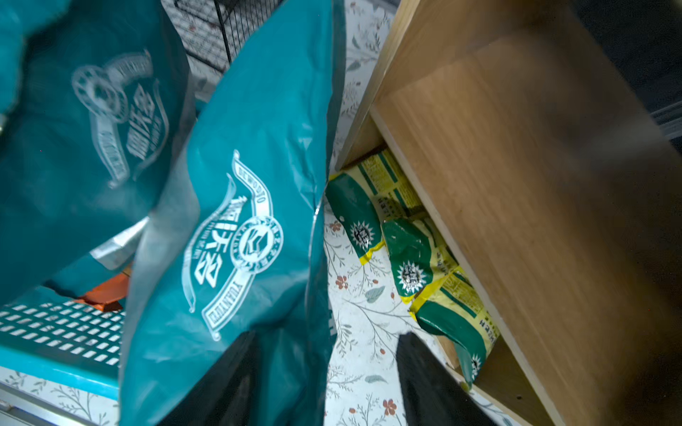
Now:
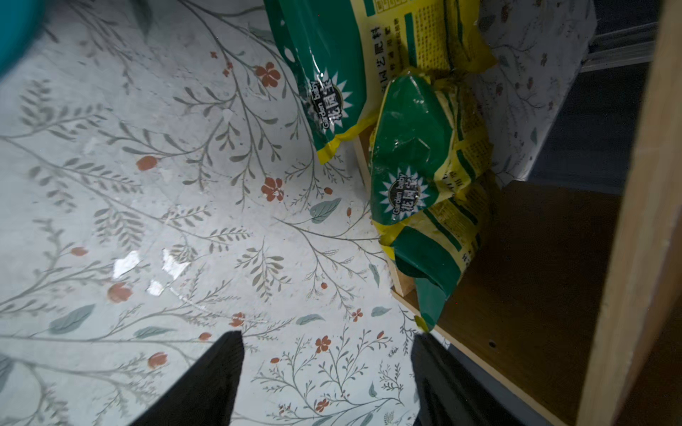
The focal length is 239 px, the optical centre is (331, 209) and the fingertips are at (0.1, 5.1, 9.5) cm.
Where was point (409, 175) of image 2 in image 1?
[409, 265]
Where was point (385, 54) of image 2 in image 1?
[387, 207]
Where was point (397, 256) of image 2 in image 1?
[419, 319]
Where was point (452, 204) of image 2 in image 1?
[465, 283]
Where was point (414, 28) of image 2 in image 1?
[400, 193]
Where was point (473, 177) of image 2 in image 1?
[457, 262]
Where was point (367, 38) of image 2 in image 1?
[376, 203]
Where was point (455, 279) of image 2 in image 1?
[478, 342]
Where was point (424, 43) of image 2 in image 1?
[408, 197]
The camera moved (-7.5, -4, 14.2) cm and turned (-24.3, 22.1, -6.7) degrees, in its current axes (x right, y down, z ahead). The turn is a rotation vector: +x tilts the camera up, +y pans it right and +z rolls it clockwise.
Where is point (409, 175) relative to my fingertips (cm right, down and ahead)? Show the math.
Match in image 1: (409, 265)
Lens distortion: small
Without the rotation = (409, 265) rotated by (24.3, -22.1, 6.7) degrees = (312, 164)
Disparity in x = 312 - 409 = -97 px
Pixels from centre = 312 - 331 = -19 px
Depth = (focal length * move right - pixels from centre * move ahead) / disparity = (239 * (-7.5) - (-19) * 14.2) / (-97) = (-1792.5 - (-269.8)) / (-97) = -1522.7 / (-97) = 15.7 cm
Right of the camera = (x - centre x) * depth / focal length = (409 - 331) * 15.7 / 239 = 5.1 cm
Down from the camera = (y - centre y) * depth / focal length = (175 - 209) * 15.7 / 239 = -2.2 cm
From the fingertips = (right, down, depth) - fingertips = (5.1, -2.2, 15.7) - (0.1, 5.1, 9.5) = (5.0, -7.3, 6.2) cm
Between the fingers? no
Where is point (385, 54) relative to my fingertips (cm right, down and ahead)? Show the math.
Match in image 1: (387, 207)
Lens distortion: small
Without the rotation = (387, 207) rotated by (24.3, -22.1, 6.7) degrees = (299, 100)
Disparity in x = 299 - 385 = -86 px
Pixels from centre = 299 - 331 = -32 px
Depth = (focal length * move right - pixels from centre * move ahead) / disparity = (239 * (-7.5) - (-32) * 14.2) / (-86) = (-1792.5 - (-454.4)) / (-86) = -1338.1 / (-86) = 15.6 cm
Right of the camera ≈ 3.5 cm
Down from the camera ≈ -9.4 cm
From the fingertips = (right, down, depth) - fingertips = (3.5, -9.4, 15.6) - (0.1, 5.1, 9.5) = (3.4, -14.5, 6.1) cm
Between the fingers? no
